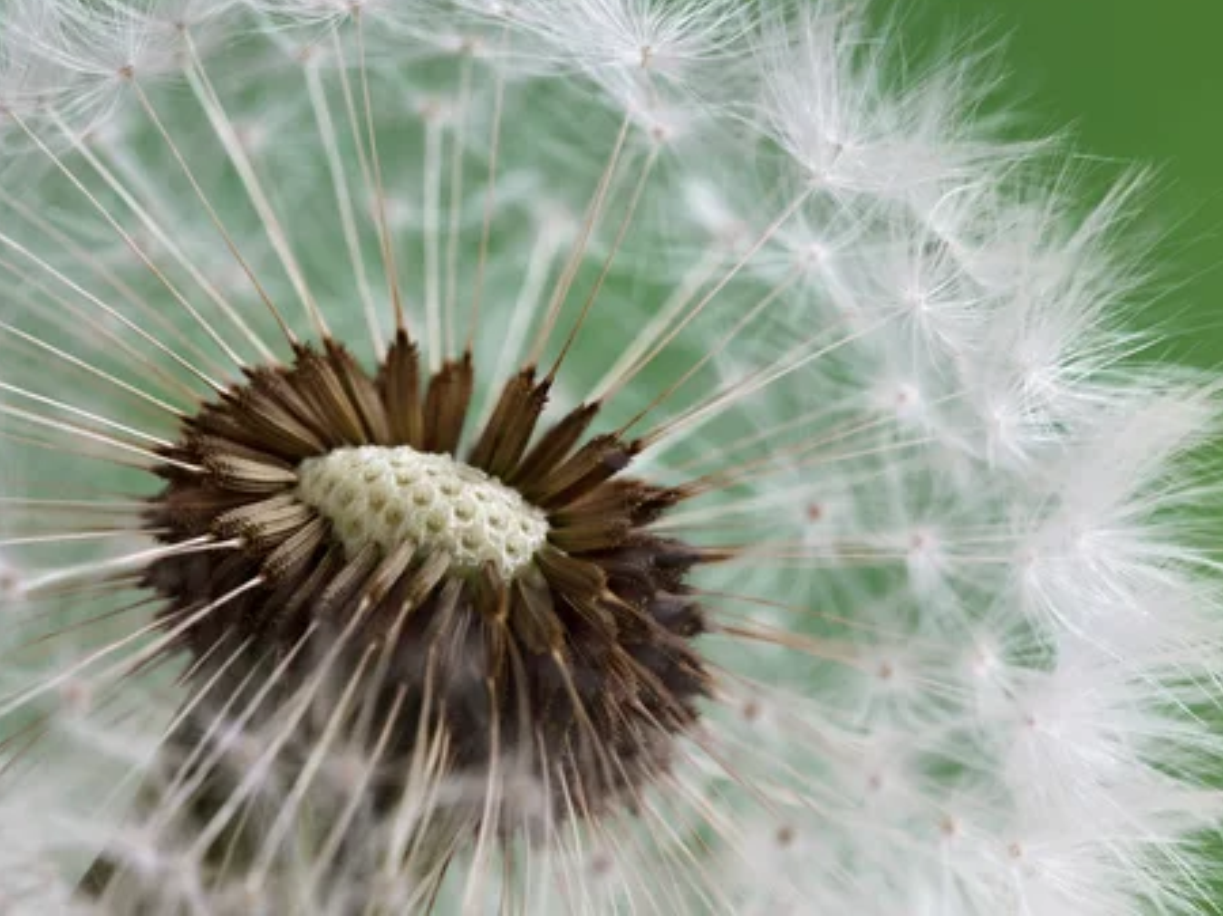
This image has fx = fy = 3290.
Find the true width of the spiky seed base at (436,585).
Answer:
13 mm
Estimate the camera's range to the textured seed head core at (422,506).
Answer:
76 mm
